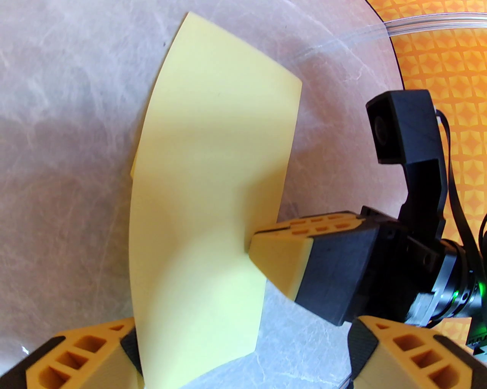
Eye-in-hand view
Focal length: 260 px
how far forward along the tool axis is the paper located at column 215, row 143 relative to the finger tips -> around 2.9 in
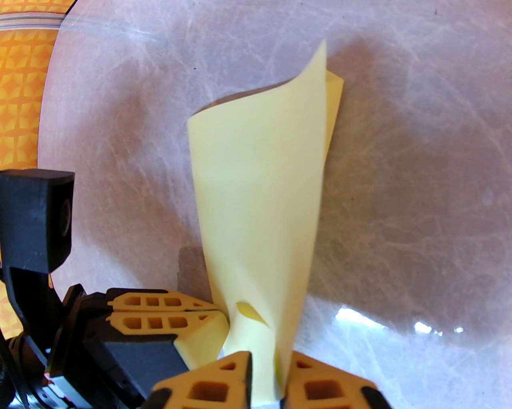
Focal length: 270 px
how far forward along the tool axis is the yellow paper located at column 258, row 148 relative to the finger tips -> around 2.2 in
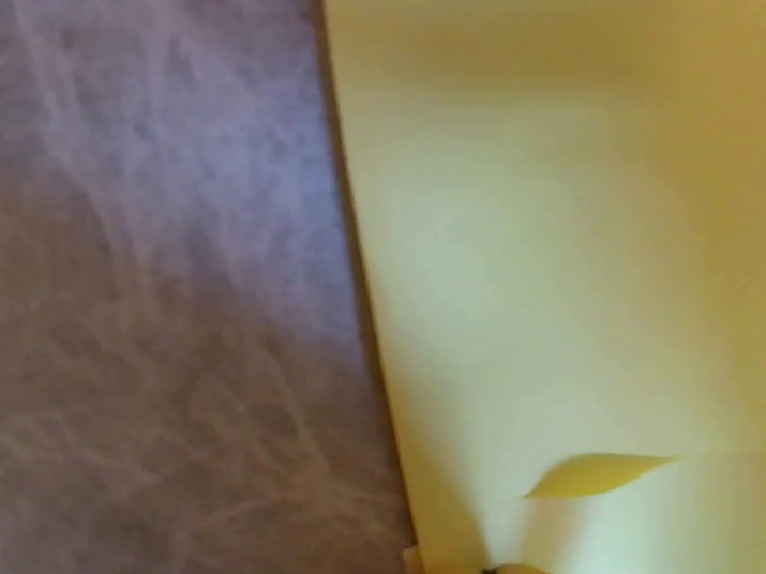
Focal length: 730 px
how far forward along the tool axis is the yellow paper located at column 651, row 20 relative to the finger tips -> around 1.2 in
